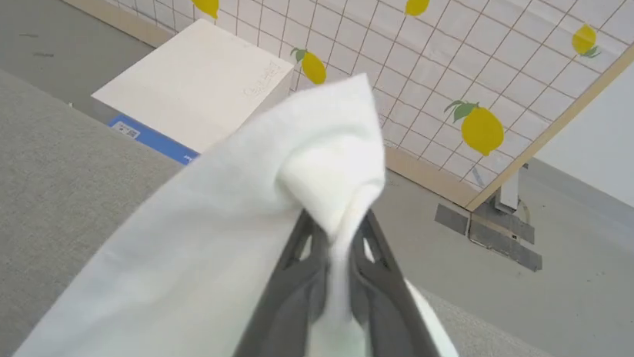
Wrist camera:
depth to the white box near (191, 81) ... 665 mm
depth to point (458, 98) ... 651 mm
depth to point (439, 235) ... 769 mm
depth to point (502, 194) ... 770 mm
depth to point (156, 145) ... 567 mm
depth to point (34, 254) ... 233 mm
